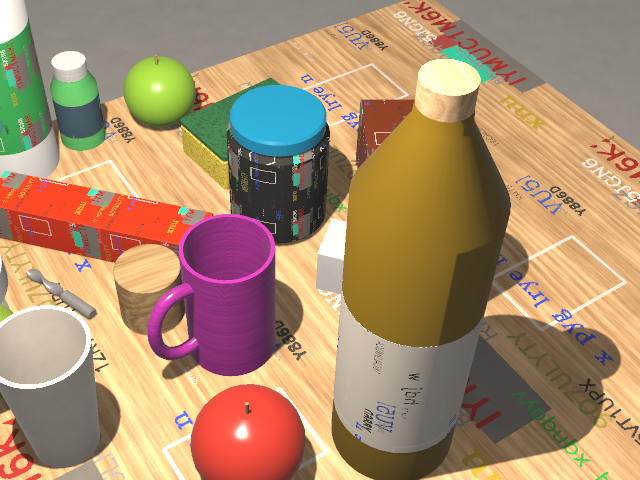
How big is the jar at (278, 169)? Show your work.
Physical size ≈ 13.2 cm
Opposite edges: (278, 85), (278, 242)
Size in the image = 242 - 85 = 157 px
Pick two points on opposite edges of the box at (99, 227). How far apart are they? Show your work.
Physical size ≈ 5.6 cm
Opposite edges: (94, 257), (107, 191)
Size in the image = √((107 - 94)² + (257 - 191)²) = 67 px
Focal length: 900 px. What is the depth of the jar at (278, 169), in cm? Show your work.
Distance from the camera = focal length · physical size / size in the image = 900 · 13.2 / 157 = 75.7 cm
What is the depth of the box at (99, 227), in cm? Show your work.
Distance from the camera = focal length · physical size / size in the image = 900 · 5.6 / 67 = 75.2 cm
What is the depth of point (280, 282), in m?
0.755
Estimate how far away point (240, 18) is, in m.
2.547
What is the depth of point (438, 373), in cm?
54.0
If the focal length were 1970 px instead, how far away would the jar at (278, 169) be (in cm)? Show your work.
Distance from the camera = focal length · physical size / size in the image = 1970 · 13.2 / 157 = 165.6 cm
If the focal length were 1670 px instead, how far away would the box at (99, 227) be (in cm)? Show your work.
Distance from the camera = focal length · physical size / size in the image = 1670 · 5.6 / 67 = 139.6 cm
